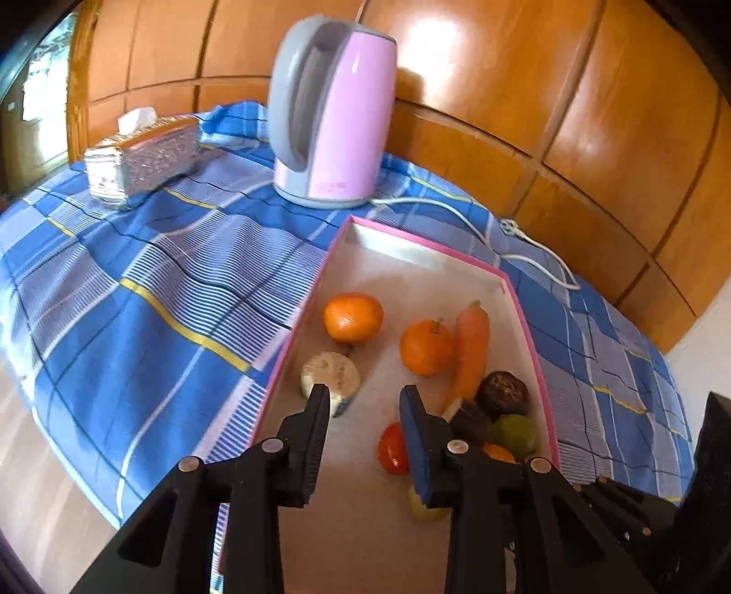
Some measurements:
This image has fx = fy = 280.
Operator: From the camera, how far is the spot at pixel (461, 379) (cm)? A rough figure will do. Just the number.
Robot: 18
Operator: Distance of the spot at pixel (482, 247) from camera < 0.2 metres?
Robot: No.
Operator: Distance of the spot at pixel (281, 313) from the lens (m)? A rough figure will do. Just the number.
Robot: 0.20
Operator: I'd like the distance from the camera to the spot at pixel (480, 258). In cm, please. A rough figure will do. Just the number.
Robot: 33
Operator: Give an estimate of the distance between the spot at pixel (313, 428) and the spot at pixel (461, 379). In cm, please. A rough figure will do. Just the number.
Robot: 13
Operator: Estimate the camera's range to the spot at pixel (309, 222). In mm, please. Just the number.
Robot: 297
